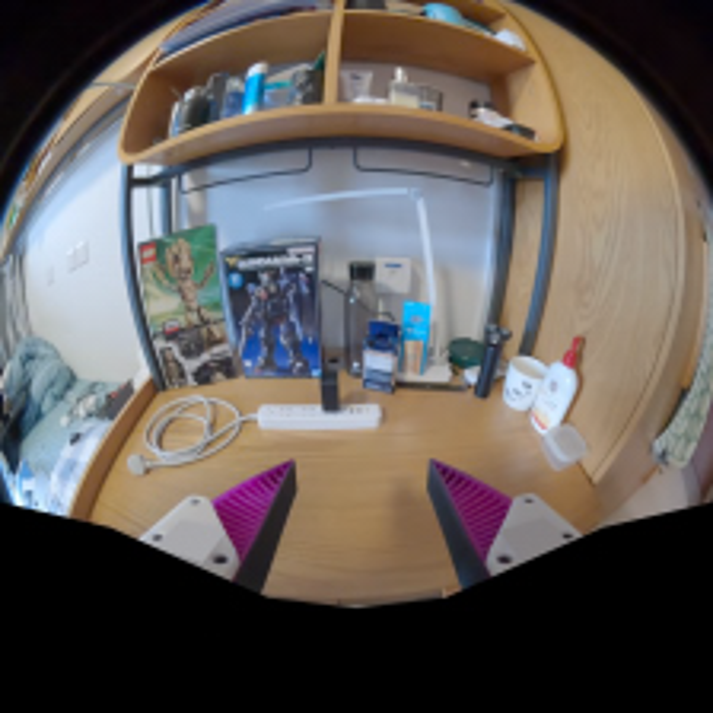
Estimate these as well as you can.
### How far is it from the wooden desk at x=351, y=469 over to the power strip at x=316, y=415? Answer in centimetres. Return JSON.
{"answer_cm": 12.2}

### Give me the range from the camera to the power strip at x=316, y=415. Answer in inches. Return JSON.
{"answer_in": 19.2}

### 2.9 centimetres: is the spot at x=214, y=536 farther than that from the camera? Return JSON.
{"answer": true}

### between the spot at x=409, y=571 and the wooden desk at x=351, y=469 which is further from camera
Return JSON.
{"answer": "wooden desk at x=351, y=469"}

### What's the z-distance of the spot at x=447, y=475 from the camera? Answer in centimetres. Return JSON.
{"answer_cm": 12.9}

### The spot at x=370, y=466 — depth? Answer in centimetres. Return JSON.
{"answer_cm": 41.8}

